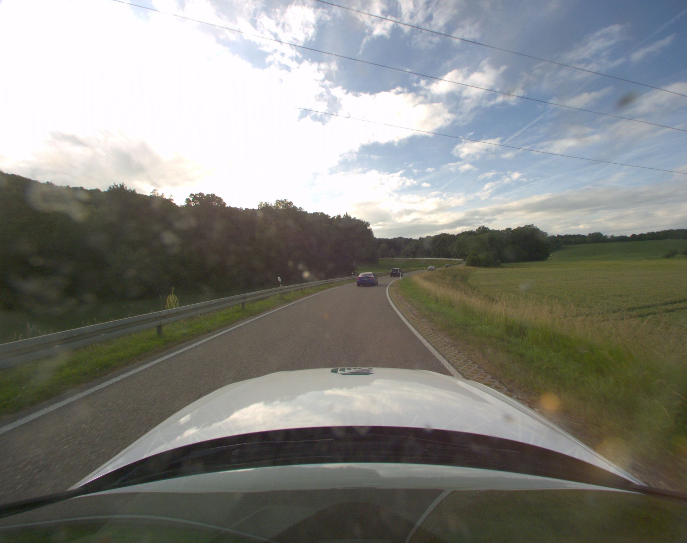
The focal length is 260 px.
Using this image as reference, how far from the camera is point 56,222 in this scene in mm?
57597

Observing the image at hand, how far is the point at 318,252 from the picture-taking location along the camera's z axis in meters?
72.6

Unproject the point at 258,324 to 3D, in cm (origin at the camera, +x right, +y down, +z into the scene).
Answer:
(-273, 162, 779)

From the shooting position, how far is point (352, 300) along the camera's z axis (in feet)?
44.8

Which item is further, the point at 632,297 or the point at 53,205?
the point at 53,205

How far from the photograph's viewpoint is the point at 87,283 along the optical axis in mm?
50310

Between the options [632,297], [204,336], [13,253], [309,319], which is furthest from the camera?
[13,253]

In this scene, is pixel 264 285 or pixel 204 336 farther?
pixel 264 285

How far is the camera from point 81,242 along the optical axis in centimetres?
4886

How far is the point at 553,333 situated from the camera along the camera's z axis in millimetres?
5240

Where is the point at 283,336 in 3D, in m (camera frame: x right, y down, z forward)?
(-1.58, 1.59, 6.26)

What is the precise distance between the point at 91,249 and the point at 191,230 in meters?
17.6

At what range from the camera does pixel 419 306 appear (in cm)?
1106

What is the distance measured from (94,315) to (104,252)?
18795 mm

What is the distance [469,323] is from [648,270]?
92598mm

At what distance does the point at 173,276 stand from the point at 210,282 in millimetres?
7515

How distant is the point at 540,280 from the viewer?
48.5 meters

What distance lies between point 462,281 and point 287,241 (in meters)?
46.9

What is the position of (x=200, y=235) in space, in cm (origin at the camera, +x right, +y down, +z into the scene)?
(-3484, -794, 6066)

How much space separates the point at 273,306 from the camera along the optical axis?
38.0 feet

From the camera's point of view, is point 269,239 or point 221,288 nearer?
point 221,288

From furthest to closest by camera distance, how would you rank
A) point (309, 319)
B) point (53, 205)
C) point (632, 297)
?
point (53, 205) → point (632, 297) → point (309, 319)

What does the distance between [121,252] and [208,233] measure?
633 inches
